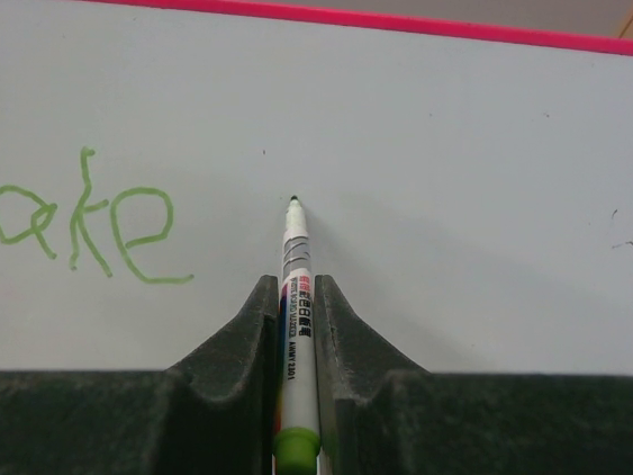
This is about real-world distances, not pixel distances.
> I'm wondering how far point (539, 239) is from point (26, 367). No need to be exact.
Approximately 10 inches
> I'm wondering how far point (461, 37) is from point (47, 252). No need to be exact.
Approximately 8 inches
> I'm wondering how far point (237, 213) is from point (542, 299). No need to be exact.
Approximately 6 inches
